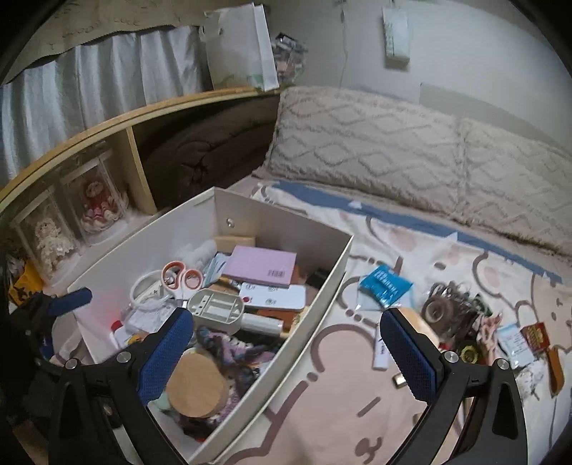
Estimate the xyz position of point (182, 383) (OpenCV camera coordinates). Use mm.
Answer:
(-100, 131, 165)

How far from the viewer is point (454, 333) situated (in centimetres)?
21.9

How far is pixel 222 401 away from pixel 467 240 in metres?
0.540

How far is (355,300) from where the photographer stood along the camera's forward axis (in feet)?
1.084

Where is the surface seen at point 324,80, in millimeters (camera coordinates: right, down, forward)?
(201, -906, 950)

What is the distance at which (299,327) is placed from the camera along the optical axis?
18.1cm

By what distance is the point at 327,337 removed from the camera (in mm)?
284

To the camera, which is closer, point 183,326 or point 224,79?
point 183,326

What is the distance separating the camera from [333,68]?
880 millimetres

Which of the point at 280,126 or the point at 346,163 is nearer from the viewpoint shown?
the point at 346,163

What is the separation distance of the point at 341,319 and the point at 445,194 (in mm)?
502

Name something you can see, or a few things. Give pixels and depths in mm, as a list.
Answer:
- blue packet (384, 286): 316 mm
- tape roll (434, 309): 248 mm

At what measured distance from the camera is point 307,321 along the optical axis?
20.0cm

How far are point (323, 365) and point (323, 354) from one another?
1.7 cm

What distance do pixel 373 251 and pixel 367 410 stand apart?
0.288 m

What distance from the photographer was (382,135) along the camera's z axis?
562 mm

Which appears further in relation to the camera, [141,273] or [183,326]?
[141,273]

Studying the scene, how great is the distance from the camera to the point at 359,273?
375 mm
